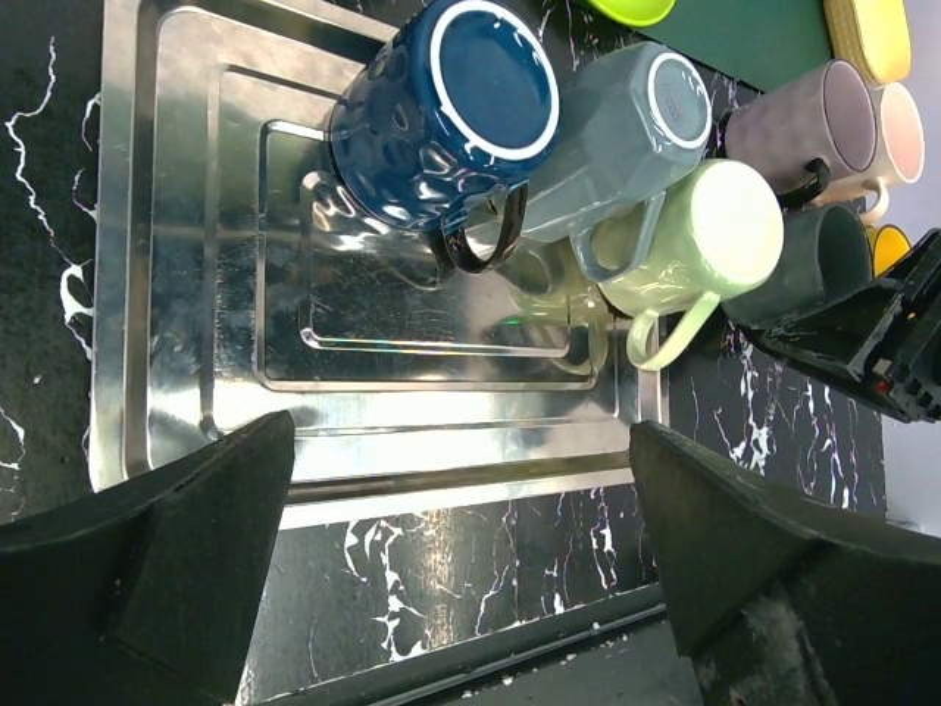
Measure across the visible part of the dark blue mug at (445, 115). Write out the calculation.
True size ≈ 9.0 cm
Endpoints: (366, 68), (534, 168)
Size in pixels = √((534 − 366)² + (168 − 68)²) = 196 px
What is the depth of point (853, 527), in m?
0.080
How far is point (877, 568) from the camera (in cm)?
6.2
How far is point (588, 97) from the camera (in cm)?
27.6
